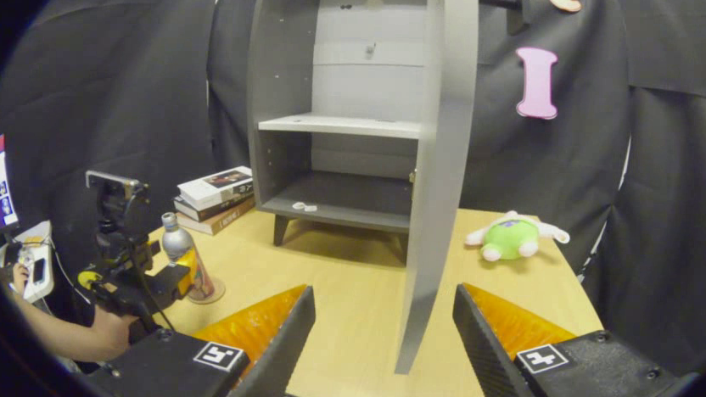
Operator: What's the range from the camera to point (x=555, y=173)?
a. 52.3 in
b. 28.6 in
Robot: b
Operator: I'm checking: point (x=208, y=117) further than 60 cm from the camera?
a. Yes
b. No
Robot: a
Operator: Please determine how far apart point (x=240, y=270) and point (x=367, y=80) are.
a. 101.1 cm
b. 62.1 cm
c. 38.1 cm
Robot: b
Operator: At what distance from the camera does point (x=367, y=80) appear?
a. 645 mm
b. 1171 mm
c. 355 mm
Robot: a
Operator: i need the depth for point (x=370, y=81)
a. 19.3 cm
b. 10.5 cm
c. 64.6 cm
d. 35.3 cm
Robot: c
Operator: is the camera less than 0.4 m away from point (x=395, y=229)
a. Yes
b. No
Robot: b
